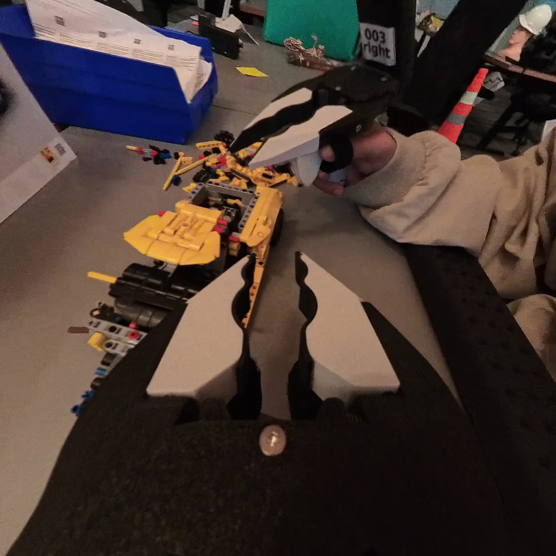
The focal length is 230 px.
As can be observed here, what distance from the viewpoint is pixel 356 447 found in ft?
0.159

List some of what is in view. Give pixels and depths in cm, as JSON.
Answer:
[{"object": "half-built brick car", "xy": [192, 240], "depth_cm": 17.5}, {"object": "grey worktop", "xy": [45, 270], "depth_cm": 21.6}, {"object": "blue bin", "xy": [105, 87], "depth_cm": 32.1}]

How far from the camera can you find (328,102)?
23.2cm

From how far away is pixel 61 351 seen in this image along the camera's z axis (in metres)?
0.178

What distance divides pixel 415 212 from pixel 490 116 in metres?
4.335

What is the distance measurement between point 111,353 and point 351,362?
0.181m

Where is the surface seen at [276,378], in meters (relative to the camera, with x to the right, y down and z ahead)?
(-0.001, 0.082, 0.191)

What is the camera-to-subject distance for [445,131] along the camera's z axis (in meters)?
1.640

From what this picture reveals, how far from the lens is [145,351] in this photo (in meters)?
0.074

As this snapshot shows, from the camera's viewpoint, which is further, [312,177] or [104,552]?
[312,177]

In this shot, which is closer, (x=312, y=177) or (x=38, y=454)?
(x=38, y=454)

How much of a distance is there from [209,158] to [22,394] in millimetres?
341

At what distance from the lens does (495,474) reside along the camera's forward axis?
15.9cm

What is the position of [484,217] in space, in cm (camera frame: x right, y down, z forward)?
(24.7, -7.2, 28.0)

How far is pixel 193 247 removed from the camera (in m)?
0.173

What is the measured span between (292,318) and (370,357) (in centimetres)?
15.5

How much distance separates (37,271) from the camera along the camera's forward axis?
214 millimetres
